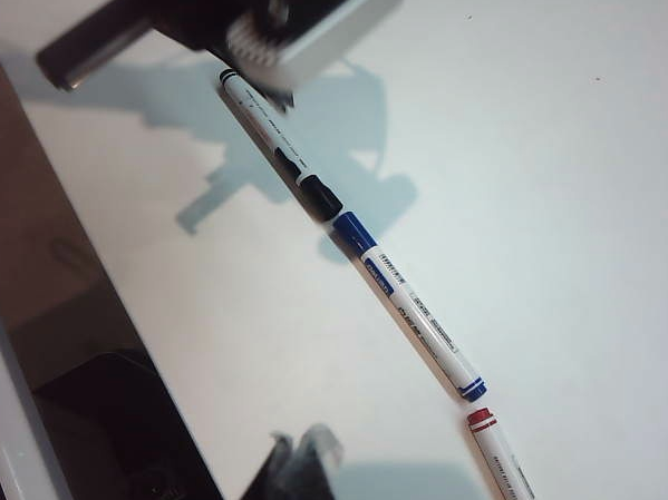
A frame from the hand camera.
Is the camera closer to the spot at pixel [48, 250] than to the spot at pixel [389, 444]? Format: JSON
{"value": false}
Is the camera closer to the spot at pixel [9, 82] than to the spot at pixel [236, 474]? Format: JSON
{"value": false}
Is the camera closer to the spot at pixel [486, 451] than to the spot at pixel [403, 250]? Format: JSON
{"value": true}
camera to the spot at pixel [19, 327] distance pls
(in m) Format: JSON
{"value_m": 1.098}
